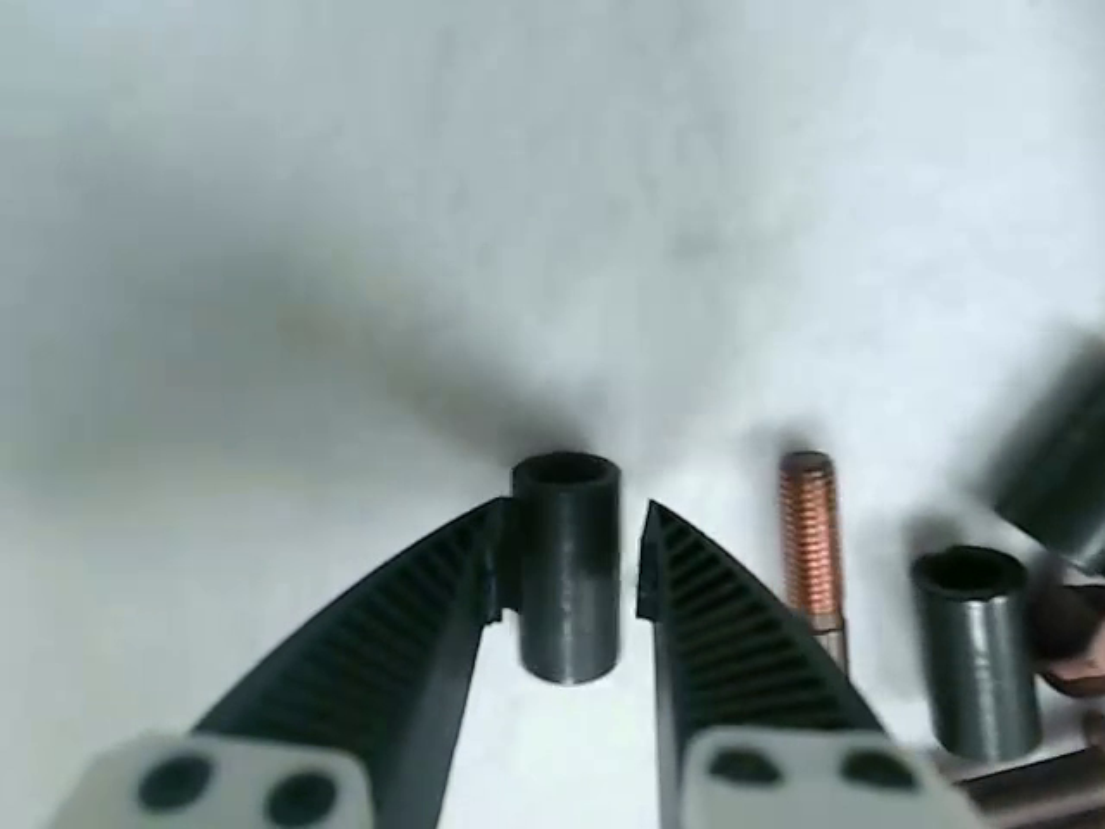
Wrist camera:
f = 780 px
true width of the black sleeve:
0.6 inches
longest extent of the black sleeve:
1.6 inches
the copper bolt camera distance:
5.4 inches
